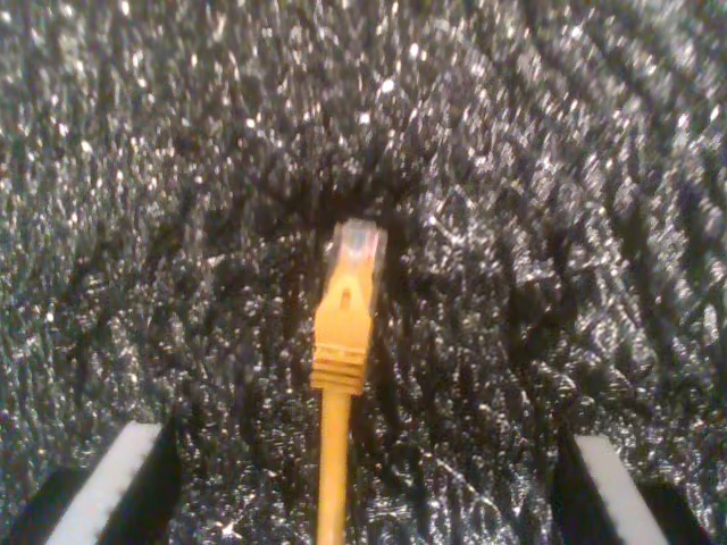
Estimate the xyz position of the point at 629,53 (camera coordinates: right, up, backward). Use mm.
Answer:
(58, 48, -156)

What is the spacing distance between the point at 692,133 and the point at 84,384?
151mm

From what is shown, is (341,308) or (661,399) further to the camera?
(661,399)

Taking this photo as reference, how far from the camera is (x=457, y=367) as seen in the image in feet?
0.541

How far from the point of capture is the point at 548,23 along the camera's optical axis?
0.155 meters

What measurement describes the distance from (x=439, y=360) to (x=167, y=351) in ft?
0.208

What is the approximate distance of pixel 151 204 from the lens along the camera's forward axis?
0.513 feet

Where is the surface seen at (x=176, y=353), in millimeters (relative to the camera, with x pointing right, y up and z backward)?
(-45, -19, -161)

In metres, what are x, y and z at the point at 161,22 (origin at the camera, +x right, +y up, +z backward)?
(-0.046, 0.055, -0.154)

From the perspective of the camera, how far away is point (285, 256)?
159 mm

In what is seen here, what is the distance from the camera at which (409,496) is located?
16.9cm

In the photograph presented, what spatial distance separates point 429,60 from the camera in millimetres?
155

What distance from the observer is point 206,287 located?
0.522 feet

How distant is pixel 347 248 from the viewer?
15.2cm

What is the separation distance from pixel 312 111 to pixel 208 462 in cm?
8.6

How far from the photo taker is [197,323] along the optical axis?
160 mm

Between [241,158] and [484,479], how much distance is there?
0.096 m

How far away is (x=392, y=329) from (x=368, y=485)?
3.9cm

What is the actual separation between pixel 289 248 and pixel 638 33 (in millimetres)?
92
